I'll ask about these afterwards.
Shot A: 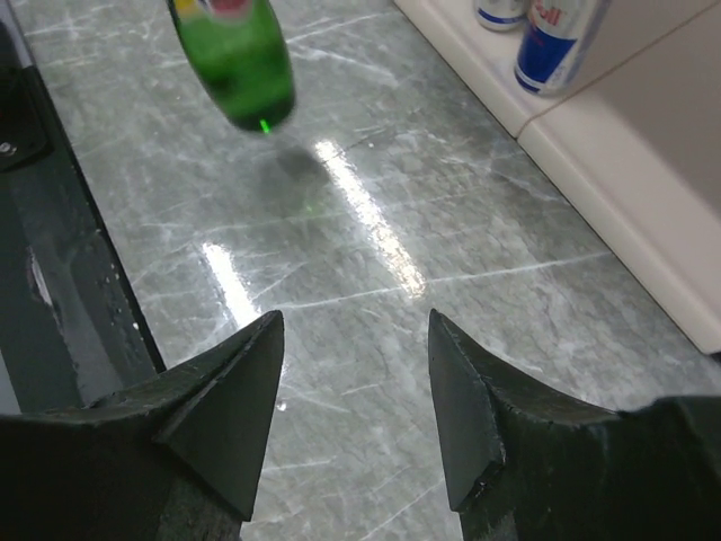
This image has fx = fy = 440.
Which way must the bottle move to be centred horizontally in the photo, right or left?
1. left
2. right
2
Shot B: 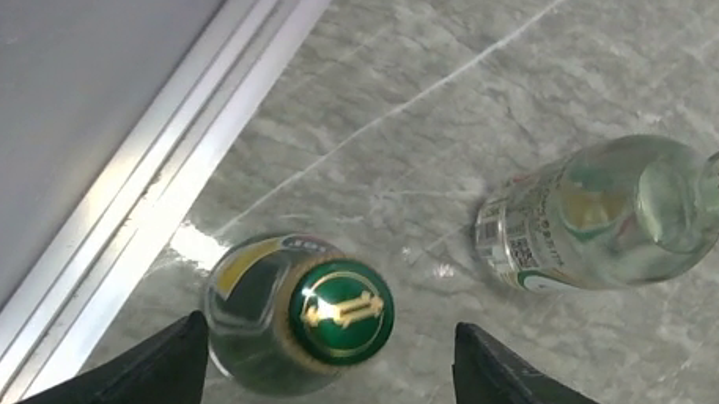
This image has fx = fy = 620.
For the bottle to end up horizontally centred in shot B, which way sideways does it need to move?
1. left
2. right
1
